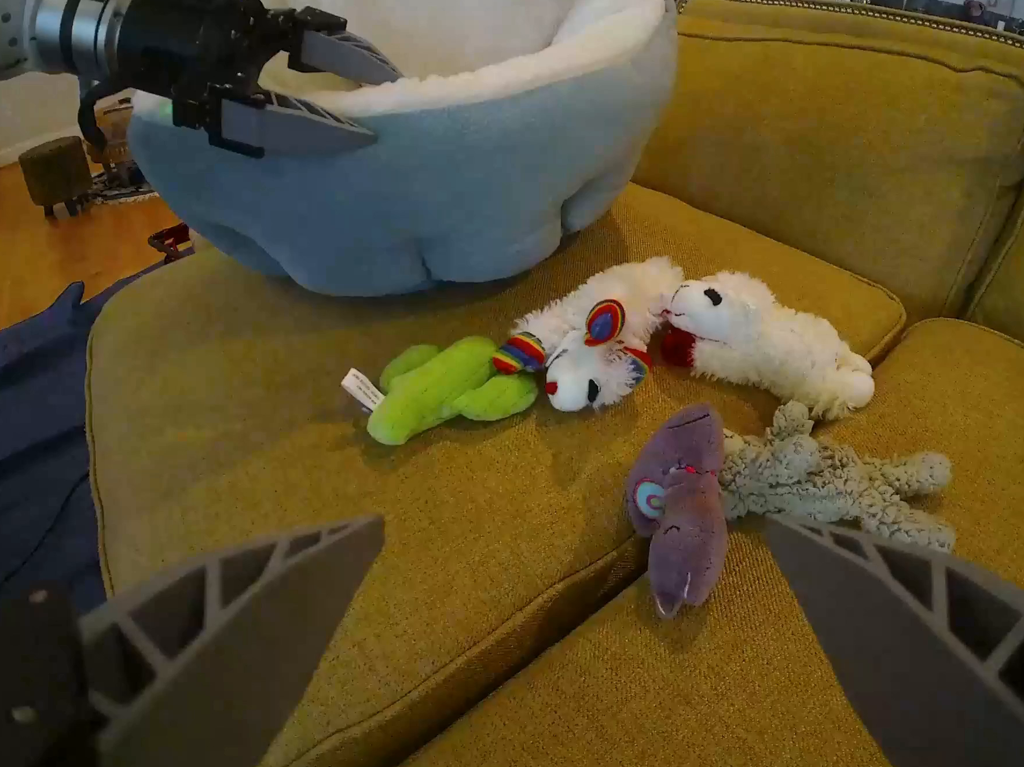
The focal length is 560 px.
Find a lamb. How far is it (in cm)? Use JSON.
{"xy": [731, 330], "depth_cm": 39.0}
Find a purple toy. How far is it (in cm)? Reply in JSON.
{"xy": [675, 505], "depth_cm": 27.9}
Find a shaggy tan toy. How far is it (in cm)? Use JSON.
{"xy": [783, 474], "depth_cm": 29.6}
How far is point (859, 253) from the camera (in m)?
0.603
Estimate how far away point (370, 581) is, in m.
0.289
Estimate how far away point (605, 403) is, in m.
0.368
